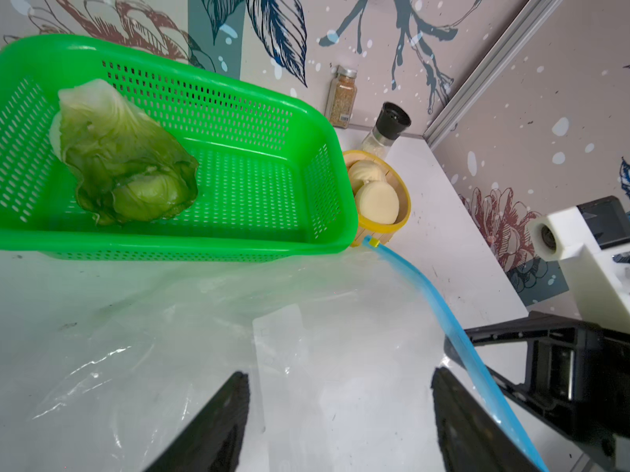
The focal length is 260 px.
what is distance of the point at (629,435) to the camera The camera is 125mm from the point at (629,435).
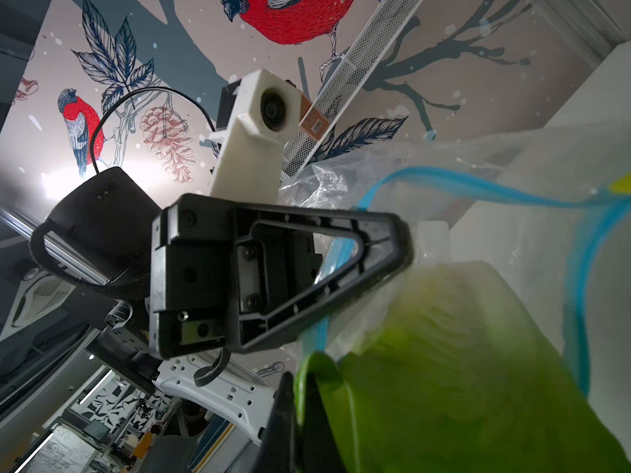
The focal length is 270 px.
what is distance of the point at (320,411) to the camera The camera is 75mm from the point at (320,411).
